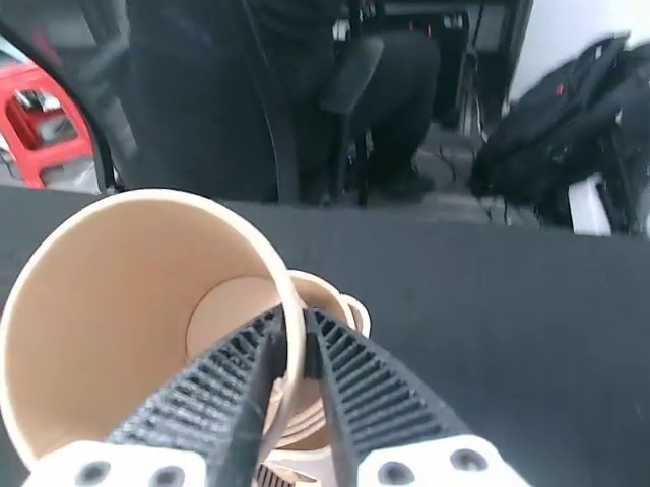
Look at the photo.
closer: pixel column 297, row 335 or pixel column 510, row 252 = pixel column 297, row 335
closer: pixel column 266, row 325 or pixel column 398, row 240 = pixel column 266, row 325
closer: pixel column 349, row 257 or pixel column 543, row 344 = pixel column 543, row 344
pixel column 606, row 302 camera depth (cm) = 39.0
